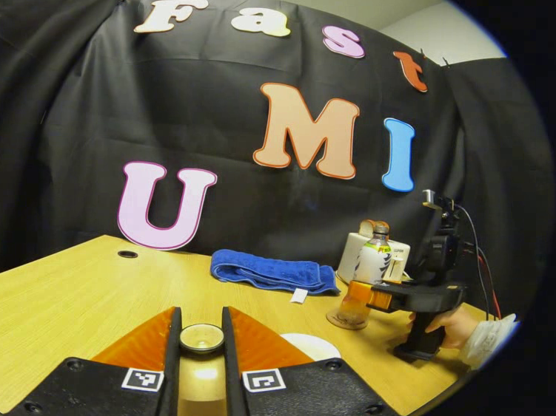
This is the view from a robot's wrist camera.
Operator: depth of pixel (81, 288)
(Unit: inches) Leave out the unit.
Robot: 10.7
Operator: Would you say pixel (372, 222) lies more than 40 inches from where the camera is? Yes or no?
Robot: no
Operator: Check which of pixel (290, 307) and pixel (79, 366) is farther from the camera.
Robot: pixel (290, 307)
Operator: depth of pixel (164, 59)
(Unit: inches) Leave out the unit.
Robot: 25.8
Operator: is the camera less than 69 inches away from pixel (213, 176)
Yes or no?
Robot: yes
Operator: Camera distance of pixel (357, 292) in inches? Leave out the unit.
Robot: 14.5
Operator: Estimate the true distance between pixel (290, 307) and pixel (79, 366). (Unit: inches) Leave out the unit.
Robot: 18.1
